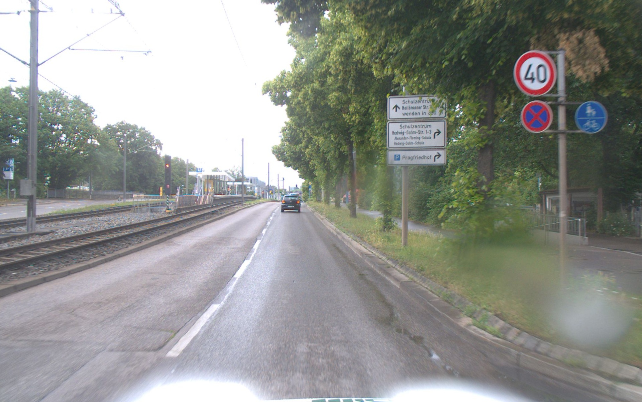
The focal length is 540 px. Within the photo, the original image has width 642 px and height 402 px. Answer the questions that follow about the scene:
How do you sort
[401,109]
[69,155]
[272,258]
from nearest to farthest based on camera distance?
[272,258], [401,109], [69,155]

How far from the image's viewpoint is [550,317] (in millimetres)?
5951

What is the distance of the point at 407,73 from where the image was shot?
11.9 m

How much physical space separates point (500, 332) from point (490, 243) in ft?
12.5

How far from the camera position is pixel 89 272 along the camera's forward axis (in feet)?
35.5

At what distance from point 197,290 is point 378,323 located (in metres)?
3.54

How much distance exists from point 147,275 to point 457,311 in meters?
6.26

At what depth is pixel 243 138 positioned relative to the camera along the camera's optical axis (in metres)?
62.1

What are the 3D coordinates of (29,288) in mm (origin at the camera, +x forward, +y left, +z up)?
(8697, 4780, -1396)

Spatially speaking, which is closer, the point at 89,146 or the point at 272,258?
the point at 272,258

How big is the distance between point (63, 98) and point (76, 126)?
5148 mm

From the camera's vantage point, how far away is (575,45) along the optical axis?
7.70 m

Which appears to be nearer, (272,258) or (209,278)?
(209,278)

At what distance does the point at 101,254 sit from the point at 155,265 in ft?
5.45

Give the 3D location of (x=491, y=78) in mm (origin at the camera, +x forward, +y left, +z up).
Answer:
(10153, -3113, 2140)

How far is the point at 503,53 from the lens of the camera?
9491 mm

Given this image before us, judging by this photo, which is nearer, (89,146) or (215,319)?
(215,319)

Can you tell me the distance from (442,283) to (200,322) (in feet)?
13.4

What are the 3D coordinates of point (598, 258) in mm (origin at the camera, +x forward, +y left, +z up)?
(14072, -7091, -1501)

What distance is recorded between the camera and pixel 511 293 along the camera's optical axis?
729 centimetres

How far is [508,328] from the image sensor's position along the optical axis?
19.9 ft

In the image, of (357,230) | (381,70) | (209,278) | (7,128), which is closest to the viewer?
(209,278)

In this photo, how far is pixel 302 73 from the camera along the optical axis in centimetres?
2027
